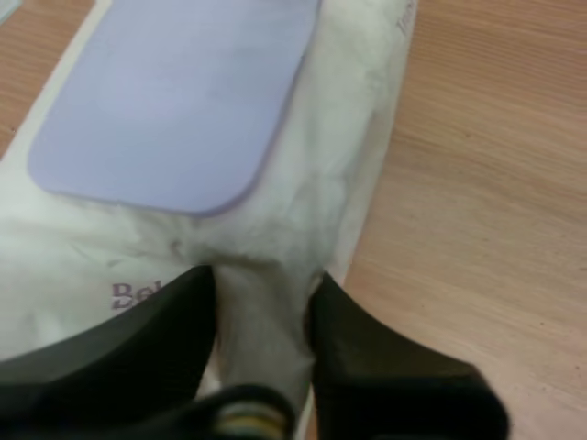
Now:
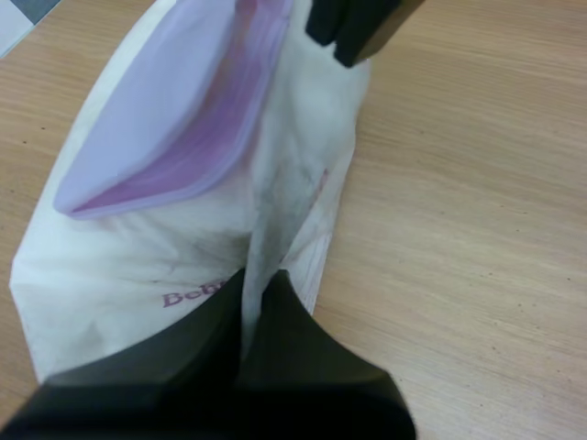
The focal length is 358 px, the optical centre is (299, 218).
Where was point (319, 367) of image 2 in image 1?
on the gripper
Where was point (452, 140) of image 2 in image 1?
[505, 147]
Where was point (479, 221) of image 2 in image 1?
[531, 252]
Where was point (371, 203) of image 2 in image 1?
[400, 223]
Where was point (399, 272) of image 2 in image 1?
[427, 311]
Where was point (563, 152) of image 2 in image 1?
out of view
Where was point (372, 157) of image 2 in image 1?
[405, 164]
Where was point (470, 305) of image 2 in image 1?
[512, 360]
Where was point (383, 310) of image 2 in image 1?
hidden
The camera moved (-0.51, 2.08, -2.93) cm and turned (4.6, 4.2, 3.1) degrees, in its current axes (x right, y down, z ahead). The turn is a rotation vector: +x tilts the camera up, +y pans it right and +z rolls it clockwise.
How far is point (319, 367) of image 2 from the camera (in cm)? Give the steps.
Match in image 1: it moves with the camera, so can't triangulate
Depth by eye: about 6.3 cm
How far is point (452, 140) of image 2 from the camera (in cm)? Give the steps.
Match in image 1: (505, 147)
Lens distortion: small
Corrected for the turn = (505, 147) rotated by (-4.6, -4.2, -3.1) degrees = (466, 169)
Shift in y = 169 - 140 = 29 px
Pixels from centre = 169 - 218 = -49 px
Depth = (focal length * move down - pixels from centre * move ahead) / shift = (358 * 2.08 - (-49) * (-2.93)) / 29 = (744.64 - 143.57) / 29 = 601.07 / 29 = 20.7 cm
